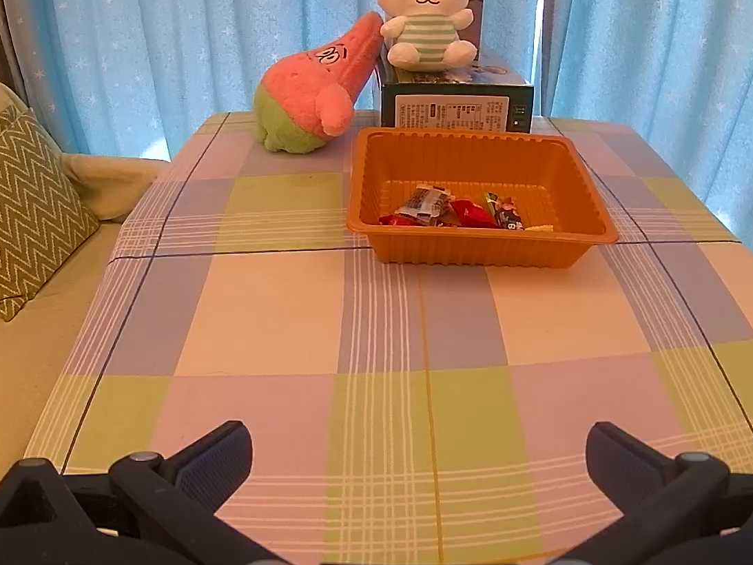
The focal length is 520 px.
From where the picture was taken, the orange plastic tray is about 22.7 inches away.
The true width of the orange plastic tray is 10.7 inches.
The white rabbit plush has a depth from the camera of 22.9 inches.
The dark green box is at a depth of 25.1 inches.
